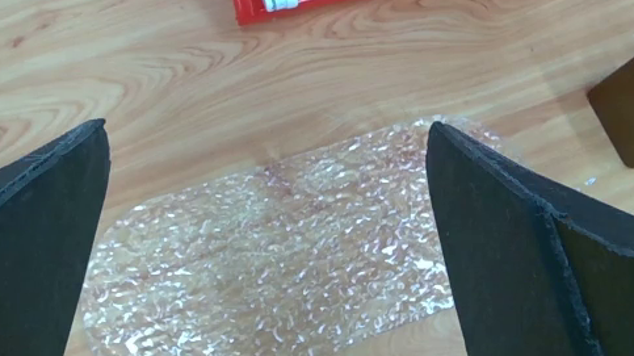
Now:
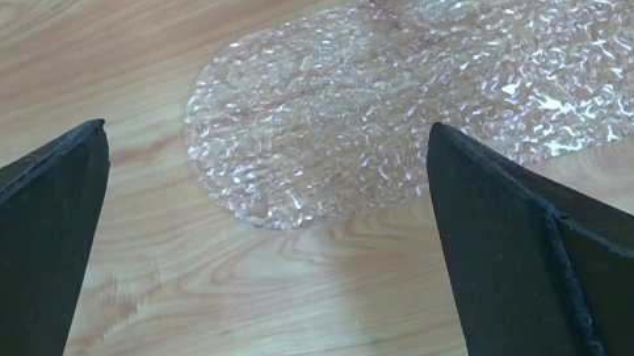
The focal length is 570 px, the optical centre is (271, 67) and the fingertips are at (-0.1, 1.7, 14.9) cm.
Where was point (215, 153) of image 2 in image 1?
[112, 319]
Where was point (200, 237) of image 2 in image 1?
out of view
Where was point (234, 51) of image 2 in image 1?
[137, 215]
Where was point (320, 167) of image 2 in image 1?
[217, 331]
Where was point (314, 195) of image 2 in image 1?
out of view
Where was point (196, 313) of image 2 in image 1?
out of view
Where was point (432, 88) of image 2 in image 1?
[321, 251]
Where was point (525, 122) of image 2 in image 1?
[404, 282]
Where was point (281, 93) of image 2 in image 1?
[181, 257]
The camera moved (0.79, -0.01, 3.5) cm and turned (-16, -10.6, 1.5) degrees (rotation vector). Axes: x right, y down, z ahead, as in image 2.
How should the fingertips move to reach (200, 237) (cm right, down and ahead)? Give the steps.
Match in image 1: out of view, so can't triangulate
Depth ≈ 33.2 cm
Right of the camera = (x - centre x) × depth / focal length = (200 - 271) × 33.2 / 570 = -4.1 cm
Down from the camera = (y - centre y) × depth / focal length = (237 - 67) × 33.2 / 570 = 9.9 cm
Offset = (right, down, depth) - fingertips = (-4.1, 9.9, 33.2) - (-0.1, 1.7, 14.9) = (-4.0, 8.2, 18.3) cm
Would the fingertips close on that exact spot? no
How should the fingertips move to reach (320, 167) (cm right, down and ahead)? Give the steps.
Match in image 1: (217, 331)
Lens distortion: small, but the shift is too small to rely on once the turn is undone
Depth ≈ 32.8 cm
Right of the camera = (x - centre x) × depth / focal length = (320 - 271) × 32.8 / 570 = 2.8 cm
Down from the camera = (y - centre y) × depth / focal length = (167 - 67) × 32.8 / 570 = 5.8 cm
Offset = (right, down, depth) - fingertips = (2.8, 5.8, 32.8) - (-0.1, 1.7, 14.9) = (2.9, 4.1, 17.9) cm
Would the fingertips close on that exact spot? no
